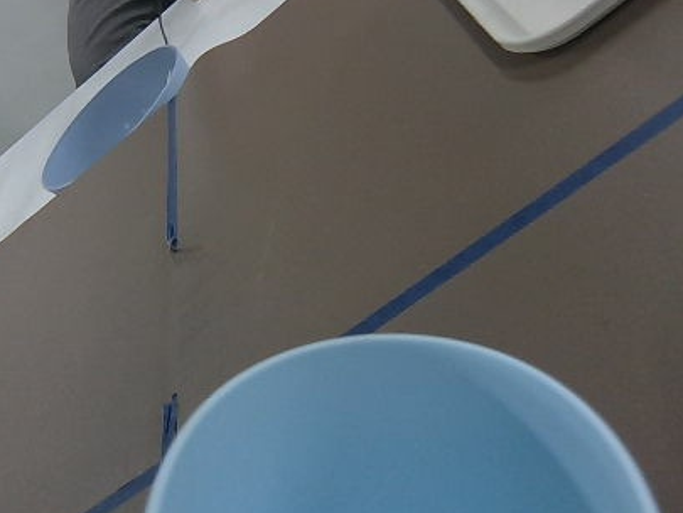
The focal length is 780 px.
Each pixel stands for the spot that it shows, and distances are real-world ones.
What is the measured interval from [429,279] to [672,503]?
5.62 inches

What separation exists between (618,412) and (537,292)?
61 mm

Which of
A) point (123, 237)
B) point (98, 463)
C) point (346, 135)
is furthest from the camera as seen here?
point (123, 237)

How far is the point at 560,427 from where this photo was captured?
0.154 m

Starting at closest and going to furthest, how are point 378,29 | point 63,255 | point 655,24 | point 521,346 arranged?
point 521,346, point 655,24, point 378,29, point 63,255

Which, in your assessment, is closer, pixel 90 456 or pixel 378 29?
pixel 90 456

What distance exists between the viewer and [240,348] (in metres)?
0.396

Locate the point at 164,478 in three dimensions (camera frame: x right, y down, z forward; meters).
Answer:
(-0.033, 0.041, 0.147)

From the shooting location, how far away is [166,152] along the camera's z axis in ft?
2.027

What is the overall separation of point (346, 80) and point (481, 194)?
18.0 centimetres

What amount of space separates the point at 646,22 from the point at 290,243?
206 millimetres

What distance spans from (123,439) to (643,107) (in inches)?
11.76

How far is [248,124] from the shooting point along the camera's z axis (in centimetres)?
55.1

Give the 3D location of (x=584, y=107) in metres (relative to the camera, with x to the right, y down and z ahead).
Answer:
(0.106, -0.065, 0.342)

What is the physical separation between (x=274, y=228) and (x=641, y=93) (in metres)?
0.210

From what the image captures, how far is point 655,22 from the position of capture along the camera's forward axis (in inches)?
13.53

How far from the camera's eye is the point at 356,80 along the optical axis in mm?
489

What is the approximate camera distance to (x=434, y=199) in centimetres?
36.9

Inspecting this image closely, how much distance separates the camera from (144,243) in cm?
54.1

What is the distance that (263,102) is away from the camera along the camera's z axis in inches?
21.89

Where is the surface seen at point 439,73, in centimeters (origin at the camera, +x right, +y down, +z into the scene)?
(5.4, -10.2, 43.2)

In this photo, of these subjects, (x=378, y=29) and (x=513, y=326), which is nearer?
(x=513, y=326)

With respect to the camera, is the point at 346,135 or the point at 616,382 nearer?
the point at 616,382
